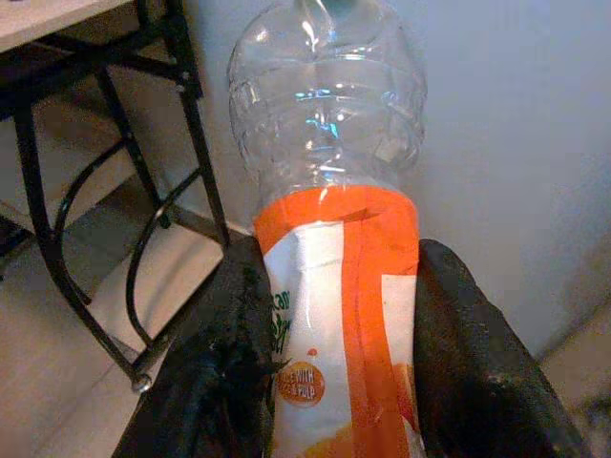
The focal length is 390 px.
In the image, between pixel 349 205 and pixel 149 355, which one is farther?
pixel 149 355

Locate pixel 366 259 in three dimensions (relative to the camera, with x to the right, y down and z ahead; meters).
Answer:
(0.011, 0.007, 0.073)

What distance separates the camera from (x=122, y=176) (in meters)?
0.815

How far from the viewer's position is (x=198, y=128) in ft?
2.164

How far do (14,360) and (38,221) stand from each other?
0.531 m

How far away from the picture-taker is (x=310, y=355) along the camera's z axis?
0.067 metres

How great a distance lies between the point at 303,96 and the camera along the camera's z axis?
94 mm

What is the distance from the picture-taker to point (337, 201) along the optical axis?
0.246 feet

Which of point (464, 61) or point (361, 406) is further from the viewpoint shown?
point (464, 61)

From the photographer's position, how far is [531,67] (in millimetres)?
426

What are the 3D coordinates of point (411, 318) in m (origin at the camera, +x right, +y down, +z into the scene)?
(0.020, 0.018, 0.073)

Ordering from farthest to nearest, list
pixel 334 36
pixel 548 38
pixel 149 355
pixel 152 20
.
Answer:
pixel 149 355 → pixel 152 20 → pixel 548 38 → pixel 334 36

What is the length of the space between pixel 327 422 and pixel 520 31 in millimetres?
476

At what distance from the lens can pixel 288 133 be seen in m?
0.093

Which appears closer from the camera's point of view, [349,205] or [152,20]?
[349,205]

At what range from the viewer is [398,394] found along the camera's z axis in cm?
6.5

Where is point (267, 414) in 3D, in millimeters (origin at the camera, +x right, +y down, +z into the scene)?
(-7, 34, 68)

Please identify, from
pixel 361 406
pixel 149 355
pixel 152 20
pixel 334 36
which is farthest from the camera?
pixel 149 355

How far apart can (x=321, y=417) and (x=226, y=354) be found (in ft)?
0.063

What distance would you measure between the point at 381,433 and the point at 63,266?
64.0cm

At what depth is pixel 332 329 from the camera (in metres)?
0.068
